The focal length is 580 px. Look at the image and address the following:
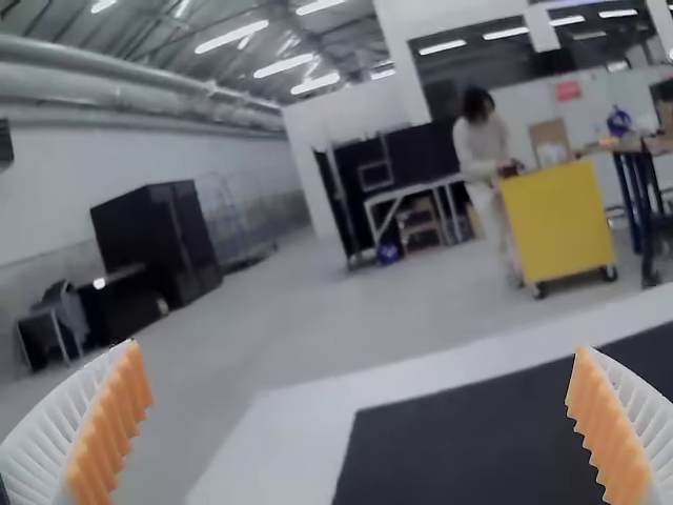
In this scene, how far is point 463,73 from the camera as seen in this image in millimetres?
6854

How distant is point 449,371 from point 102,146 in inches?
275.91

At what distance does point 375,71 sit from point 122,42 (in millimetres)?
4173

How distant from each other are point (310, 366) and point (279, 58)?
6.673 meters

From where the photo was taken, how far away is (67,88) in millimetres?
5367

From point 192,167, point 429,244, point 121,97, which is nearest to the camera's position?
point 121,97

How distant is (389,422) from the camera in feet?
2.831

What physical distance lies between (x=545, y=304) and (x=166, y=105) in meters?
5.818

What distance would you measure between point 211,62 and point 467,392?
858.5 cm

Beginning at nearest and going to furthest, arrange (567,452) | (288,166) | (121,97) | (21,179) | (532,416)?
(567,452)
(532,416)
(21,179)
(121,97)
(288,166)

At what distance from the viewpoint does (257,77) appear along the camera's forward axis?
9.530 m

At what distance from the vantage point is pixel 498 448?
0.681 meters

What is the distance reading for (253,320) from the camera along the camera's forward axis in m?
6.213

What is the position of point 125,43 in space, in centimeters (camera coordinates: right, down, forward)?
(-317.5, -293.5, 664.3)

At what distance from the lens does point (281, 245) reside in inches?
375.62

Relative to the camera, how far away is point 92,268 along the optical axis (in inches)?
251.80

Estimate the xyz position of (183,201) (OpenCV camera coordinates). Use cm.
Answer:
(-241.8, -82.9, 748.4)

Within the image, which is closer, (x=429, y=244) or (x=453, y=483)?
(x=453, y=483)

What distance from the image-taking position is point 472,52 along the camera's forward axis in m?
6.730

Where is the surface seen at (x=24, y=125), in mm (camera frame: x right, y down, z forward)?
(-3921, -1591, 5443)

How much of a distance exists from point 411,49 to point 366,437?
6.836m

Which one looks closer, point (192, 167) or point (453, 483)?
point (453, 483)
